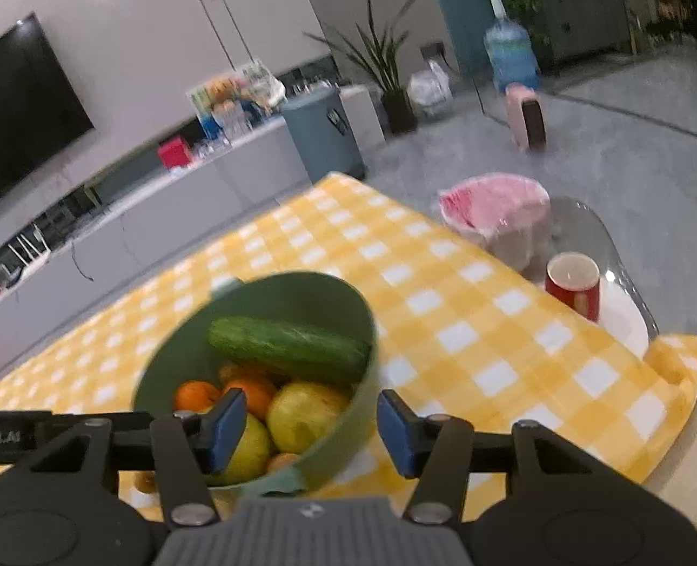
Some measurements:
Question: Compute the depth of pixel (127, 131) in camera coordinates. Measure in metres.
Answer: Estimated at 1.590 m.

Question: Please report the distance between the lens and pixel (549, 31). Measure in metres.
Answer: It's about 1.837 m away.

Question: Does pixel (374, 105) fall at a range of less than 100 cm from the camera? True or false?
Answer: False.

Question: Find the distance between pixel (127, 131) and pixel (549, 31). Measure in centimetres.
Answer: Approximately 236.6 cm.

